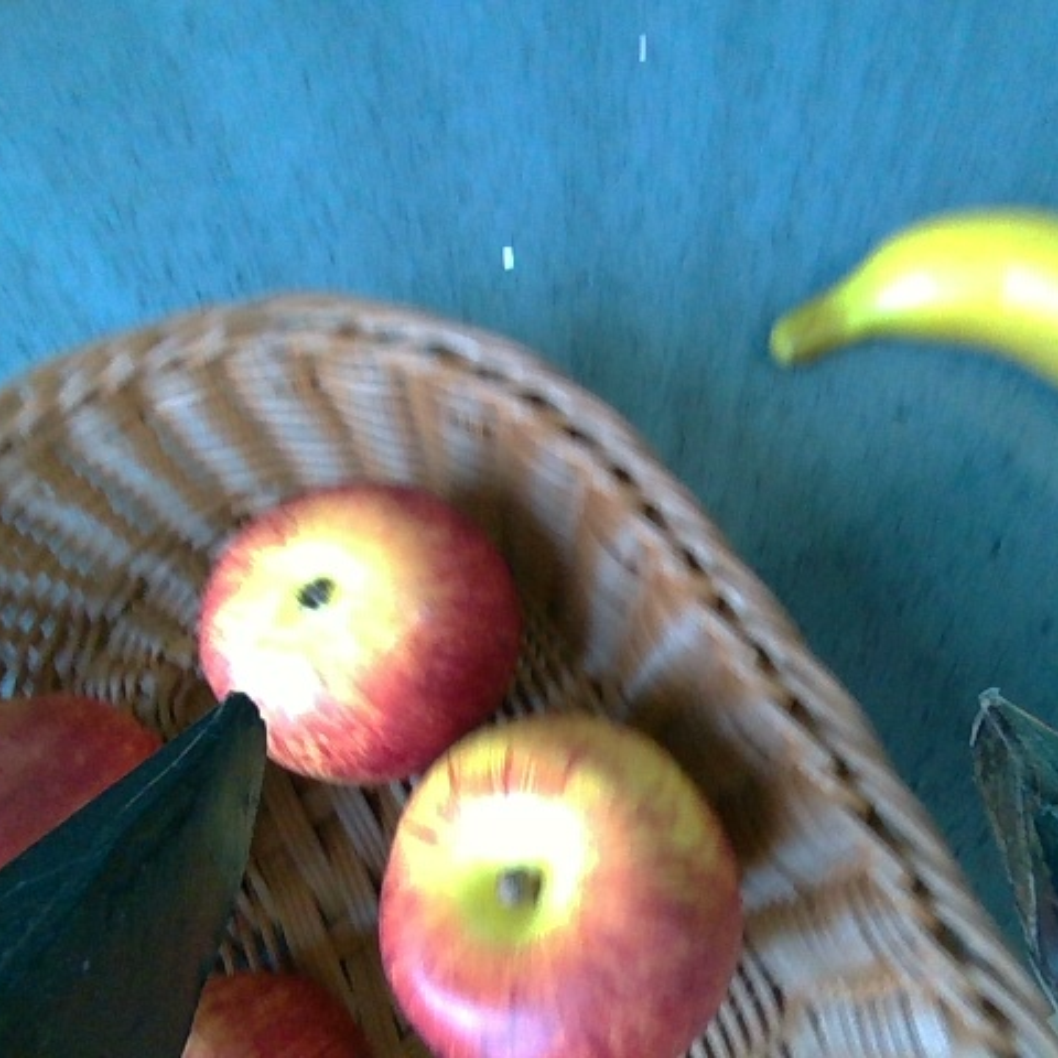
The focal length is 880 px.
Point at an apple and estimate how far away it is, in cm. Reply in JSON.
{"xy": [563, 887], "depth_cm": 15.5}
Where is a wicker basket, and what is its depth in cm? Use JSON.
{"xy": [38, 556], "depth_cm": 24.1}
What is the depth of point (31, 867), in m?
0.071
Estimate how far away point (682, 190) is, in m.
0.316
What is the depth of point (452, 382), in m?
0.210
